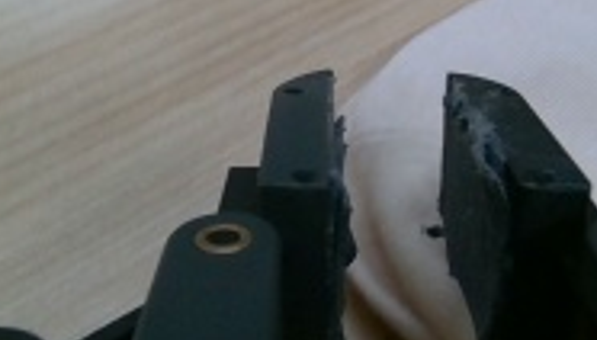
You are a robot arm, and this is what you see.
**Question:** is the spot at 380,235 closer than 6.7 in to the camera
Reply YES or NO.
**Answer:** YES

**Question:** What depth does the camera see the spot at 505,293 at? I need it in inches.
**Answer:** 3.0

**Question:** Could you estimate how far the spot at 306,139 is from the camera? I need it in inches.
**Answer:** 3.3

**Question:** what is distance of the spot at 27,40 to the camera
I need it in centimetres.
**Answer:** 14.7

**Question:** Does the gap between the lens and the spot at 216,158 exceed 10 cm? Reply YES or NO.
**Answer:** YES

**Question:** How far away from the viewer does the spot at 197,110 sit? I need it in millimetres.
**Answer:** 142

